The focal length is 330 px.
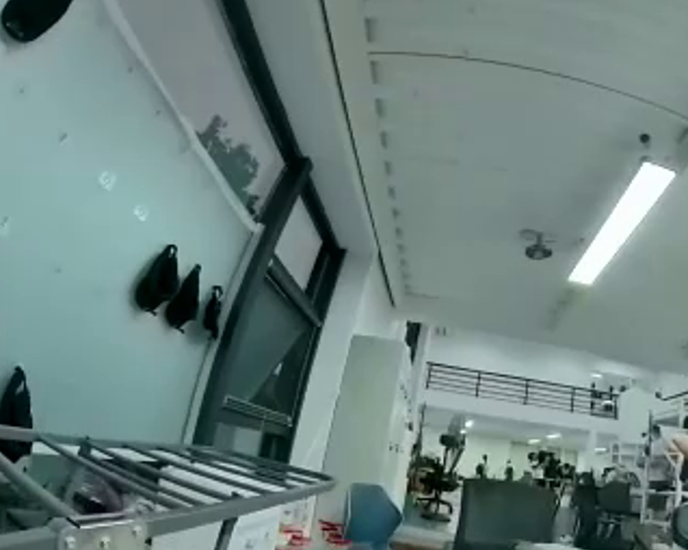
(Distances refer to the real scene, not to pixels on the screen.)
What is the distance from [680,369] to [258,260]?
4.720 m

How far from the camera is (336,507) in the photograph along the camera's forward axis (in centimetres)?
181.4

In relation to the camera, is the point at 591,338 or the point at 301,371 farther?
the point at 591,338

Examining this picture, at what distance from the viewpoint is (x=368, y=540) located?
1.378m

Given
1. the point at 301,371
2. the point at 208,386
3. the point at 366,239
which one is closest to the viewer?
the point at 208,386

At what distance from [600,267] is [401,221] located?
5.338ft

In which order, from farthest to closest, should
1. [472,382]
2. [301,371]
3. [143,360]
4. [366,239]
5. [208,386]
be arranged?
[472,382] → [366,239] → [301,371] → [208,386] → [143,360]

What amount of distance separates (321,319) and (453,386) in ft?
7.963

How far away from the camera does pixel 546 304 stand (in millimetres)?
3094

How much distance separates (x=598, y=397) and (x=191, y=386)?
4562 mm

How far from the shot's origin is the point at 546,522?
99.9 centimetres

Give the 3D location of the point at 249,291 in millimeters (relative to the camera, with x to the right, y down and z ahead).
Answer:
(-471, 70, 1720)

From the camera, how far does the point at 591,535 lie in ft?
6.532

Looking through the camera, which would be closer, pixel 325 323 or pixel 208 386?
pixel 208 386

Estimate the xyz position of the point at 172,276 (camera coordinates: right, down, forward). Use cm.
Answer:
(-66.6, -2.2, 131.1)

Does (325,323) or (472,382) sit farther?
(472,382)

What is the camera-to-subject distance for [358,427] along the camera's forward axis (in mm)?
2084

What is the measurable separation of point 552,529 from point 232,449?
1881 mm

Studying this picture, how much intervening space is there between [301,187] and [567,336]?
322.3 cm

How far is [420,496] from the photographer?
3.574 metres

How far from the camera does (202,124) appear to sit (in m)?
1.468

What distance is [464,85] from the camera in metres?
1.719

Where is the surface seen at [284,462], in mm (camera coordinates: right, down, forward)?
(-477, 1252, 2079)
